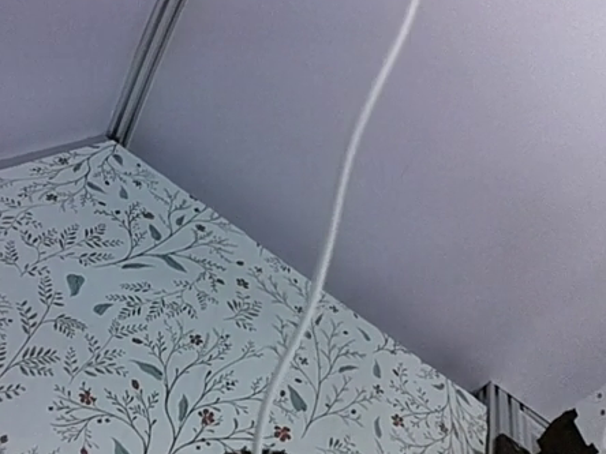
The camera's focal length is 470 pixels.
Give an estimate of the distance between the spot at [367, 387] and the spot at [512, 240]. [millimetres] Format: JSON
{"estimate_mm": 286}
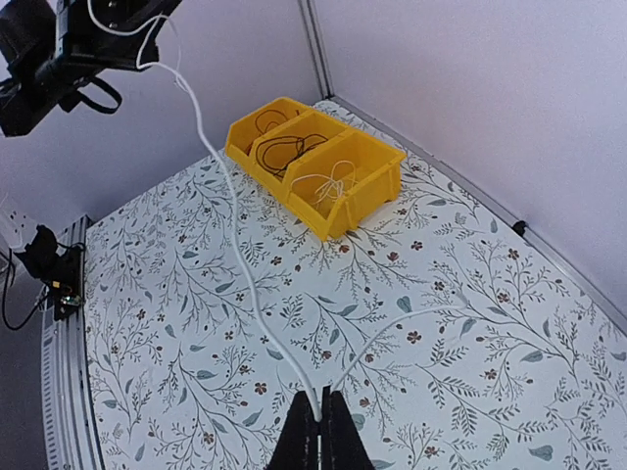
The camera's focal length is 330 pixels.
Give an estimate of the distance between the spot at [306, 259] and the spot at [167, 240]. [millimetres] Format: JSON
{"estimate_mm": 290}
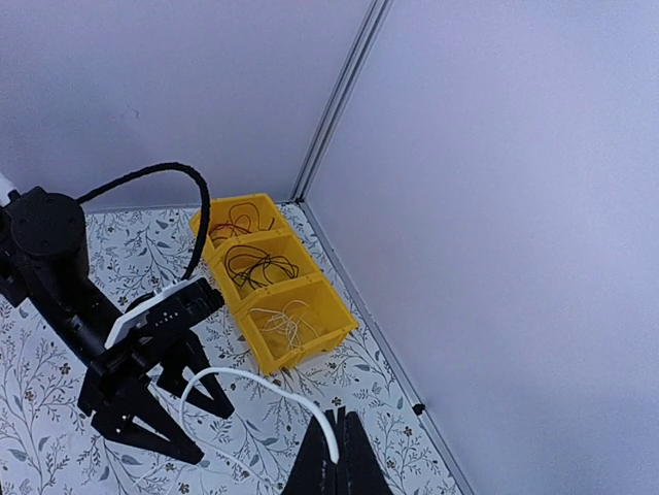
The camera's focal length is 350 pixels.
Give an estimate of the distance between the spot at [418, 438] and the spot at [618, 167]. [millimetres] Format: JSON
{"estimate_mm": 541}
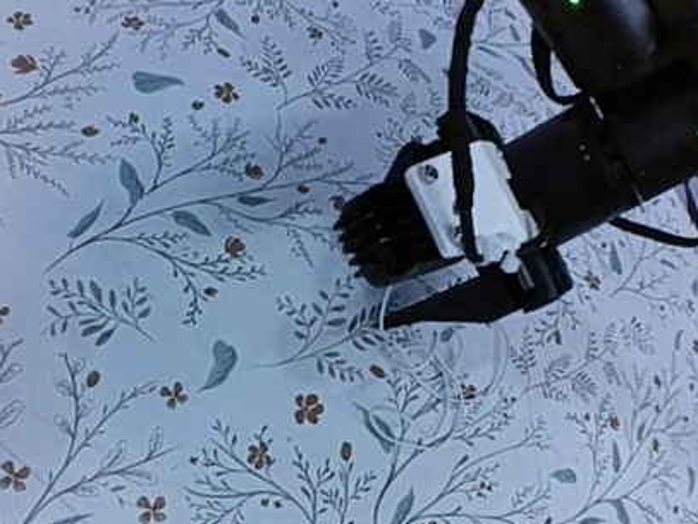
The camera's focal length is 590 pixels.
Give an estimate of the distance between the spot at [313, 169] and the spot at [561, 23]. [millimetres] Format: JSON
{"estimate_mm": 187}
